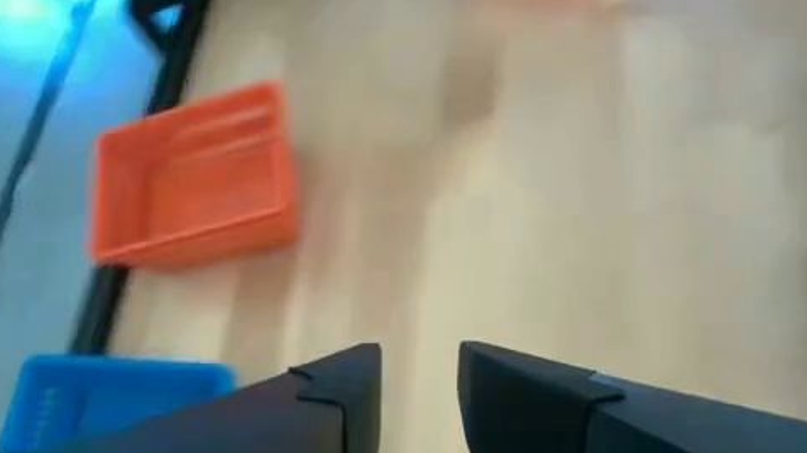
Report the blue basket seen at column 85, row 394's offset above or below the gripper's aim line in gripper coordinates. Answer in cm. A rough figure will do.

Move the gripper 16 cm down.

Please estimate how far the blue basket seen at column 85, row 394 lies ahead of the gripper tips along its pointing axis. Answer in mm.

About 243 mm along the axis.

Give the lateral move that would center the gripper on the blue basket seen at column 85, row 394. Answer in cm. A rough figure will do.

Maybe 21 cm to the left.

